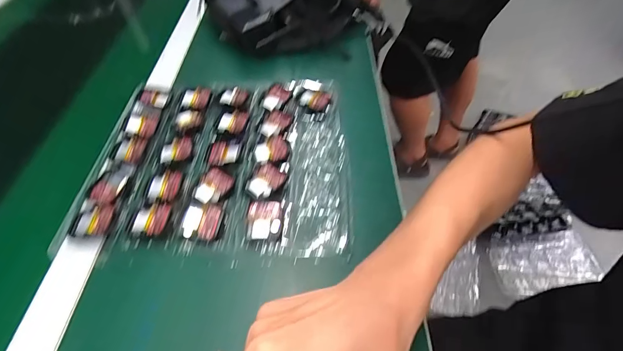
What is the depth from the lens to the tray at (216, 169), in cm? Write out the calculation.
Opposite edges: (48, 246), (351, 241)
Actual size parallel to the image plane ≈ 34.8 cm
Size in the image = sqrt((351 - 48)^2 + (246 - 241)^2) = 303 px
Focal length ≈ 350 px
Depth = focal length * actual size / size in the image = 350 * 34.8 / 303 = 40.2 cm
